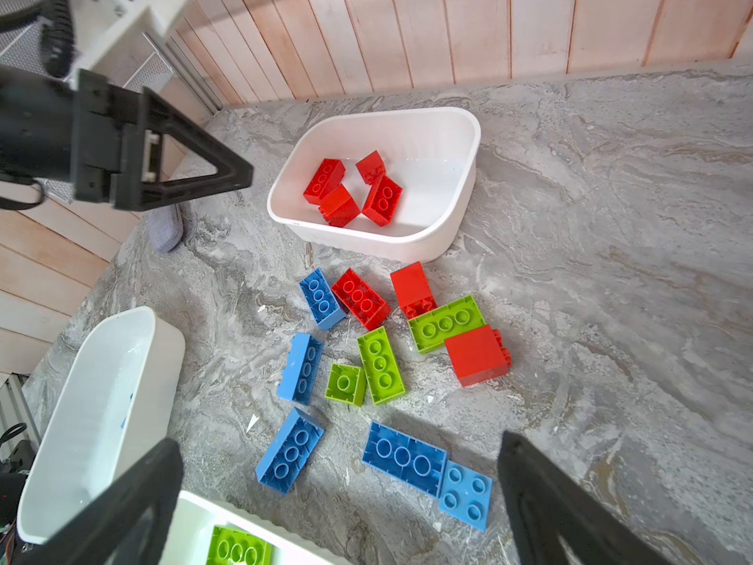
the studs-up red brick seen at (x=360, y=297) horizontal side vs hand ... right
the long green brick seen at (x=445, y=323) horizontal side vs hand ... right
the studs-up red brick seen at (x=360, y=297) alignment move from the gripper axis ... right: 3.0 centimetres, then down: 9.4 centimetres
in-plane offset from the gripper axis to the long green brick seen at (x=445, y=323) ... right: 10.5 centimetres, then down: 8.8 centimetres
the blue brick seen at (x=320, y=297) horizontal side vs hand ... left
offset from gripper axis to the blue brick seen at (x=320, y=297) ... left: 1.4 centimetres, then down: 10.6 centimetres
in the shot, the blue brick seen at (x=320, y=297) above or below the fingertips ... above
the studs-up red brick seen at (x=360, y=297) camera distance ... 35.1 centimetres
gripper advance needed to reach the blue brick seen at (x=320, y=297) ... 25.9 centimetres
